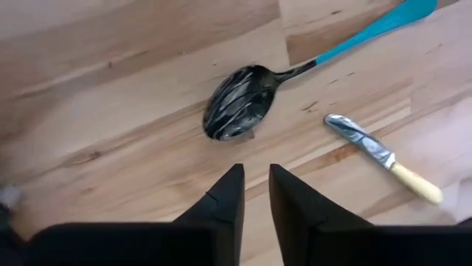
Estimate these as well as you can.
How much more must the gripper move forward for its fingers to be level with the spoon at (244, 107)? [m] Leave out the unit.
0.047
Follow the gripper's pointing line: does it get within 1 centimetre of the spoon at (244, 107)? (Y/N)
N
